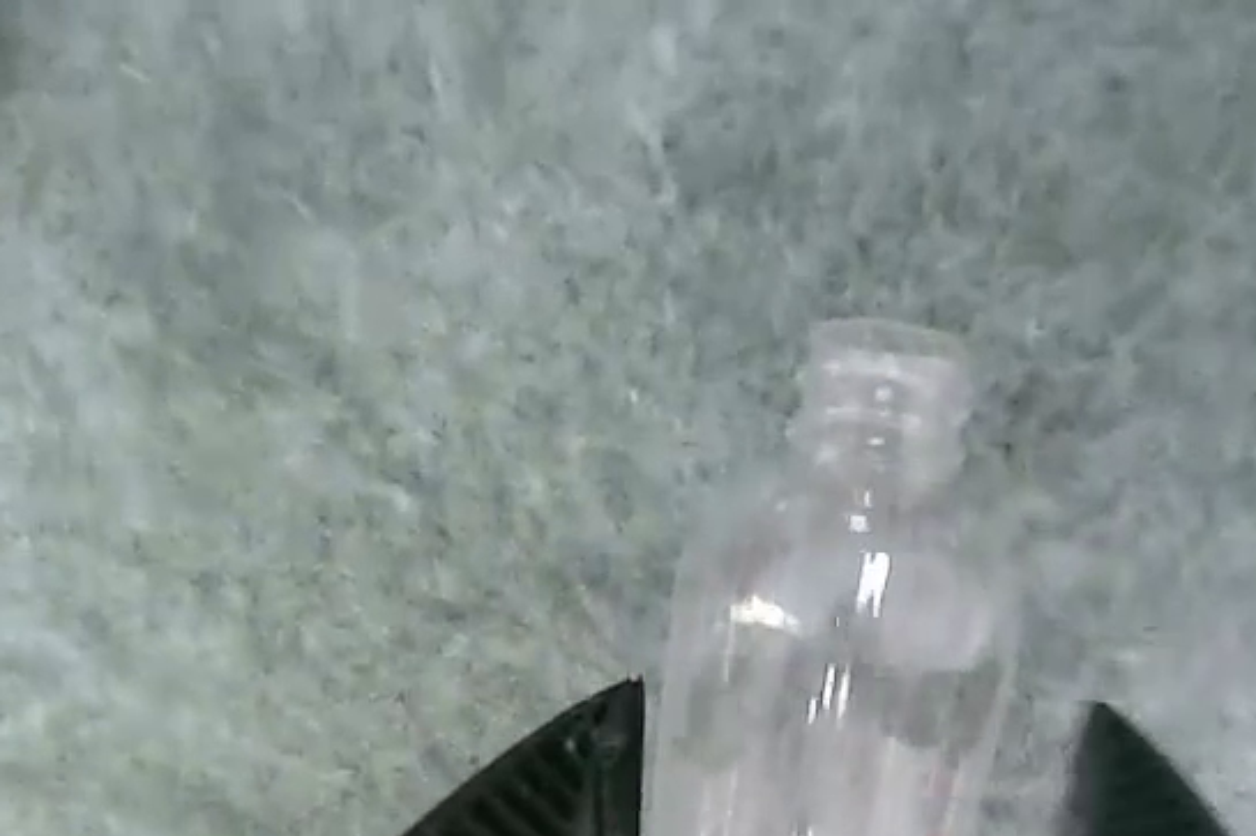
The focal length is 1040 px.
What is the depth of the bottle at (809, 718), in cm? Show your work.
True size: about 5.0 cm
Opposite edges: (663, 696), (991, 747)
Apparent size = sqrt((991 - 663)^2 + (747 - 696)^2) = 332 px
Depth = focal length * true size / apparent size = 1040 * 5.0 / 332 = 15.7 cm
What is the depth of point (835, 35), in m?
0.118
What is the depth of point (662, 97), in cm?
12.1
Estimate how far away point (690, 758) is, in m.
0.147
